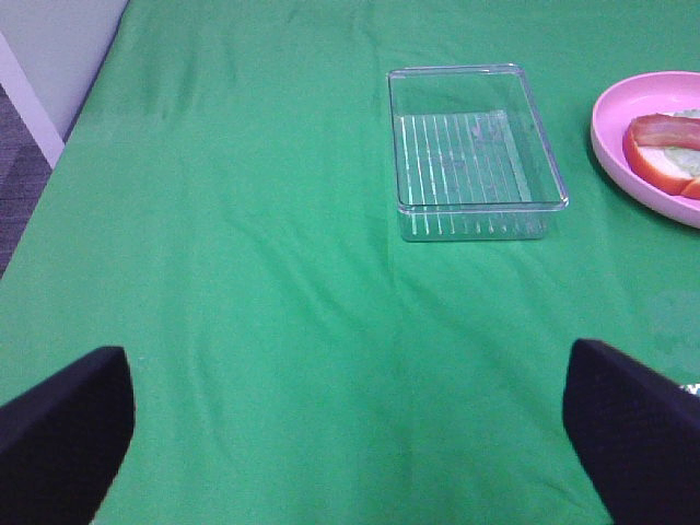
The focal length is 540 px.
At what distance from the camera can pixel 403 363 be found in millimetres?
389

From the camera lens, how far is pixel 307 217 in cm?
48.3

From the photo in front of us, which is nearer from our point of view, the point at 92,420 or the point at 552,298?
the point at 92,420

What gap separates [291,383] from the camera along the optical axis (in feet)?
1.25

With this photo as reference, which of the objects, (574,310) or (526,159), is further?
(526,159)

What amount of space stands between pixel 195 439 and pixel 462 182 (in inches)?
12.37

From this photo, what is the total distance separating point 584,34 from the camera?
25.98 inches

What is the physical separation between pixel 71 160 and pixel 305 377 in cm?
33.8

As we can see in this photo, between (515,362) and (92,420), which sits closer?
(92,420)

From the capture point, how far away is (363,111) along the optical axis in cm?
57.8

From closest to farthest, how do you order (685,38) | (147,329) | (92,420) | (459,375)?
(92,420), (459,375), (147,329), (685,38)

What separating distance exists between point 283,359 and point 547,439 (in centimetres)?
18.5

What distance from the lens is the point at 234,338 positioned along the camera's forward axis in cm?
40.6

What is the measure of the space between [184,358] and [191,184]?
184 mm

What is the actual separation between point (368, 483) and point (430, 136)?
33.9 cm

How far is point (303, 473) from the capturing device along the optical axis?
344 millimetres

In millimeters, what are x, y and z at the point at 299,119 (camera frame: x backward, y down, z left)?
(-571, -126, 52)

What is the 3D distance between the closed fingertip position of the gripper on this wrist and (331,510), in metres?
0.25

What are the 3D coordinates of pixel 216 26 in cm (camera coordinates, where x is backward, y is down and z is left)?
(-69.5, -27.1, 16.9)

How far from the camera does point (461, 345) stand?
398 millimetres

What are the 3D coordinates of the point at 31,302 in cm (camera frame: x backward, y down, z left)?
(-43.2, 5.1, 25.1)

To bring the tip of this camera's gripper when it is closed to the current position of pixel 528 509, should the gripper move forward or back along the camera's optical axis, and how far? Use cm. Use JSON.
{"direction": "forward", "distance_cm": 20.7}

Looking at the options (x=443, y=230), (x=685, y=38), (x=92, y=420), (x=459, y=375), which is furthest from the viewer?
(x=685, y=38)

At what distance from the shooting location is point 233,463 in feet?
1.14

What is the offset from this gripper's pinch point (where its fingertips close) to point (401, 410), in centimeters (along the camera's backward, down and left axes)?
(-24.6, 8.5, -3.7)

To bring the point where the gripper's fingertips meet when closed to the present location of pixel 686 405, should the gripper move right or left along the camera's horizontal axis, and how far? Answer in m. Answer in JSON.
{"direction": "right", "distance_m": 0.056}

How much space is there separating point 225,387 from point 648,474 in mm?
326
